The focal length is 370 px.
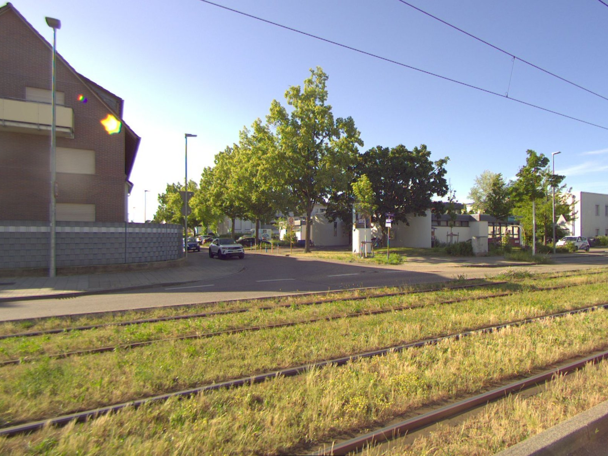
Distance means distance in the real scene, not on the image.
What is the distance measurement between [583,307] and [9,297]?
13249mm

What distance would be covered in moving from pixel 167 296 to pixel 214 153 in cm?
4314

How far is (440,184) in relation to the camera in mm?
34135

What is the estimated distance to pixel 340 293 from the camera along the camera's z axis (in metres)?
9.34

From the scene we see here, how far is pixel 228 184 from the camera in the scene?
4263 centimetres

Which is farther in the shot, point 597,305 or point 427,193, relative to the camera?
point 427,193

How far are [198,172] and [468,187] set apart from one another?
4151cm

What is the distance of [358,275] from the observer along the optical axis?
1405 cm

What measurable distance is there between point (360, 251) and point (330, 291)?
50.5 ft

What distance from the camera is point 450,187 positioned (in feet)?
94.8

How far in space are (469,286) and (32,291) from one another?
40.0 feet

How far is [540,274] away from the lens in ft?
44.8

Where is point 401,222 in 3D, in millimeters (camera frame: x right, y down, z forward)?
(9980, -534, 37918)

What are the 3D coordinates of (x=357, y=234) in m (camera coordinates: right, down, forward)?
(3.95, 0.48, 27.14)

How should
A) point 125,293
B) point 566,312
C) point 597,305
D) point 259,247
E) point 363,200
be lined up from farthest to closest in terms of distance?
1. point 259,247
2. point 363,200
3. point 125,293
4. point 597,305
5. point 566,312

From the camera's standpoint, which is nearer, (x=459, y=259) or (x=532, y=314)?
(x=532, y=314)

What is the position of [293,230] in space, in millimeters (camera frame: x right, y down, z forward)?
(-1711, 485, 63561)

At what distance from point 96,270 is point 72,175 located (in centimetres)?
741

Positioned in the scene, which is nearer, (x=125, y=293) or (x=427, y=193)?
(x=125, y=293)

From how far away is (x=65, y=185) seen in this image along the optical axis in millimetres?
19327

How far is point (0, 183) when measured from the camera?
18.2 meters

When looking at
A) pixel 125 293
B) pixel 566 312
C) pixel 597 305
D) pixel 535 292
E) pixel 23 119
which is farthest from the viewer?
pixel 23 119

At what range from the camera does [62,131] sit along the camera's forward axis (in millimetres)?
18430
